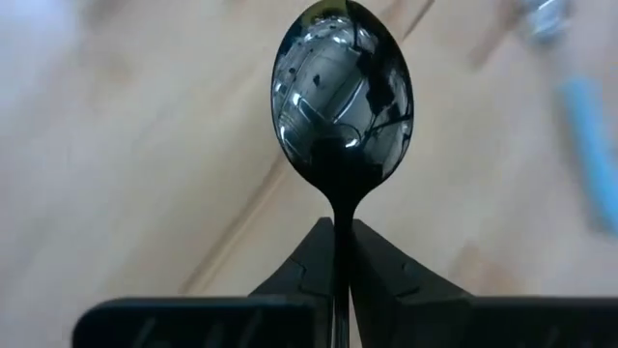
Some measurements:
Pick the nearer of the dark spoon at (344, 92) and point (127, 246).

the dark spoon at (344, 92)

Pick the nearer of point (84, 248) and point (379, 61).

point (379, 61)

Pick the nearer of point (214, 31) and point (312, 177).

point (312, 177)

